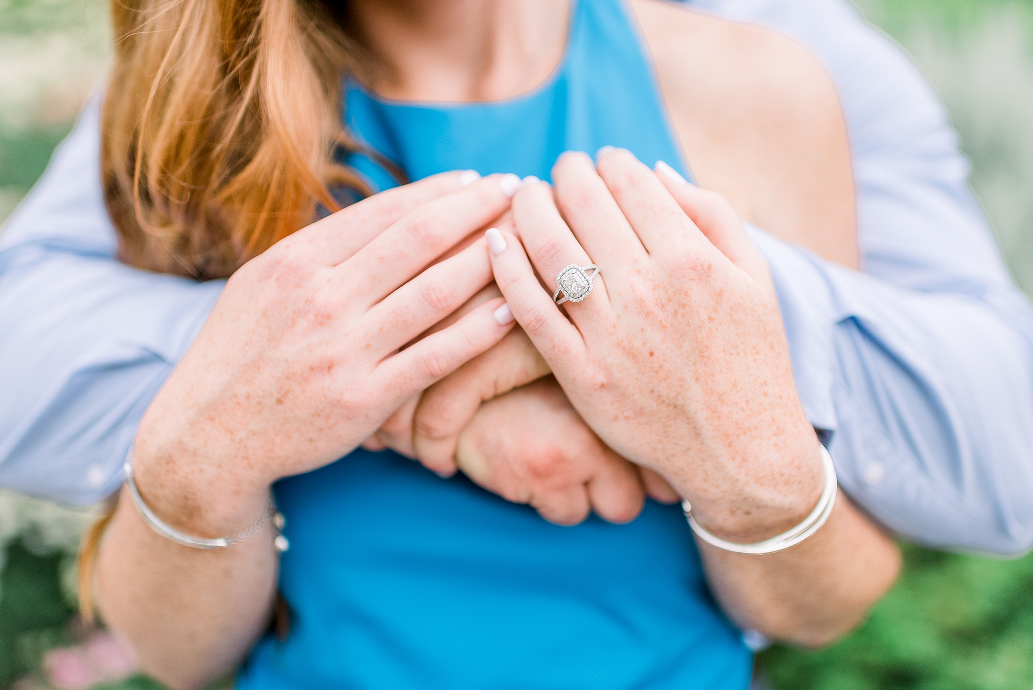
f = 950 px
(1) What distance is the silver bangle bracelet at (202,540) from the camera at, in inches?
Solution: 13.7 inches
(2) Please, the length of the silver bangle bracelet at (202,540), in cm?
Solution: 6.0 centimetres
